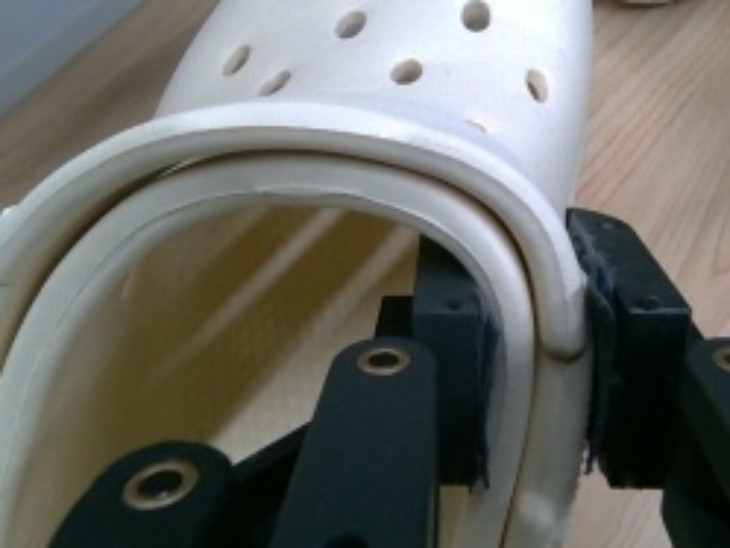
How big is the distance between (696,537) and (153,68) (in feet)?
0.70

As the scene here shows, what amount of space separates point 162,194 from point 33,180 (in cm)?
14.8

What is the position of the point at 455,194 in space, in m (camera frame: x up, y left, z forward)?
(0.010, -0.012, 0.079)

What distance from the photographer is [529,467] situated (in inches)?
3.25

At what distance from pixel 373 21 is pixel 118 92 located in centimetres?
13.5

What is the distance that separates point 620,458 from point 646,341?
16 mm

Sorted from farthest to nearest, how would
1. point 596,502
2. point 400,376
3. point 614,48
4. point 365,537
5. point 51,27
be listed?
1. point 614,48
2. point 51,27
3. point 596,502
4. point 400,376
5. point 365,537

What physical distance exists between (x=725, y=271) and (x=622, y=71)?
0.292 ft

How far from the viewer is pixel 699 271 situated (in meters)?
0.21

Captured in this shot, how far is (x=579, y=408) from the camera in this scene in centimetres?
8.1

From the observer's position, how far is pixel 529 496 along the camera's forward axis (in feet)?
0.27

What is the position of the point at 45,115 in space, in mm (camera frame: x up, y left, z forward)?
(50, 99, 214)

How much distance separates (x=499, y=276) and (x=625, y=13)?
22.5cm

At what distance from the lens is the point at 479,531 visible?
84 mm

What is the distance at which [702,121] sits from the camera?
23.6 centimetres

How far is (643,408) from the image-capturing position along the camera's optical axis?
2.93 inches

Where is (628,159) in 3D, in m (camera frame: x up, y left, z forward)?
(0.043, -0.099, 0.227)

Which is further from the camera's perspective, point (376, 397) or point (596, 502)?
point (596, 502)

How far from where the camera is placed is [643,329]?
71 mm

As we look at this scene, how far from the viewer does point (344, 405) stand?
0.07m

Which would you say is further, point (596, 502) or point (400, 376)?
point (596, 502)

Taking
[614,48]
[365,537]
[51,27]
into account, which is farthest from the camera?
[614,48]
